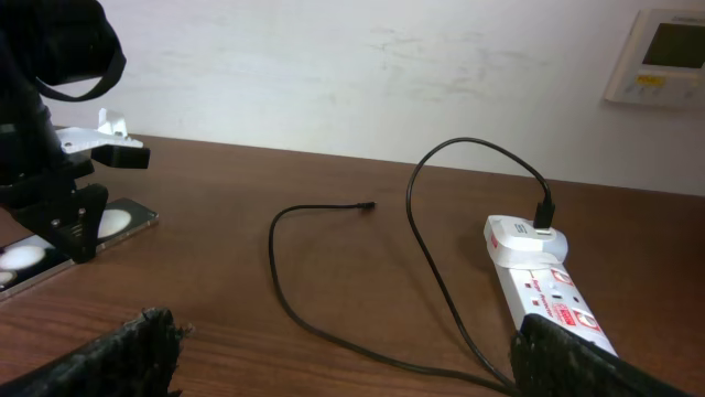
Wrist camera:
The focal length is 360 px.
### Is the phone further left than the gripper is?
a) Yes b) No
a

### Report the depth value at the phone.
a) 27.1 inches b) 13.3 inches
b

